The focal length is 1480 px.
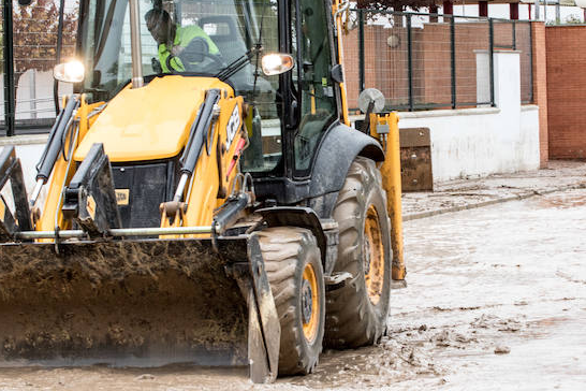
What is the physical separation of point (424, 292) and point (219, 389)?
5.55m

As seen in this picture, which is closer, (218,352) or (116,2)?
(218,352)

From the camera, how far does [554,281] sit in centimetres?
1378

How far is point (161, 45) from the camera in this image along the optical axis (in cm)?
979

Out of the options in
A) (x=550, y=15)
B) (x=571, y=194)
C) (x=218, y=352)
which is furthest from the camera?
(x=550, y=15)

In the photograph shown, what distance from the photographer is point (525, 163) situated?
32.6 meters

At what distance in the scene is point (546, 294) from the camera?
13.0 meters

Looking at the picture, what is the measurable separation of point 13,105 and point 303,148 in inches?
351

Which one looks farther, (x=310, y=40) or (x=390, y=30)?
(x=390, y=30)

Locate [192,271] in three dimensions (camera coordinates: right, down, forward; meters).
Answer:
(-0.56, 0.43, 8.35)

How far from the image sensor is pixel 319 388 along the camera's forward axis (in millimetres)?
8571

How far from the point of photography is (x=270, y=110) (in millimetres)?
9806

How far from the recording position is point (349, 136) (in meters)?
10.7

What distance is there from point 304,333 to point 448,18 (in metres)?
21.9

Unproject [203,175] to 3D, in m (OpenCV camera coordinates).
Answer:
(-0.53, -0.12, 8.75)

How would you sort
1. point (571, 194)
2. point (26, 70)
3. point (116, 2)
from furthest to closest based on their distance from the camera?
point (571, 194)
point (26, 70)
point (116, 2)

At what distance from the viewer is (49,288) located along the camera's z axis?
859 cm

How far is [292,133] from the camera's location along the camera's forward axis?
9854 mm

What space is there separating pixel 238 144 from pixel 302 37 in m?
1.00

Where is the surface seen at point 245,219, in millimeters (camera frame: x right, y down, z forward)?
(-296, 150, 9189)

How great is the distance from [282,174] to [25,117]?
361 inches

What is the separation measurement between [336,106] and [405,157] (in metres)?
15.5

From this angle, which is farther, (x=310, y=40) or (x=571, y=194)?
(x=571, y=194)
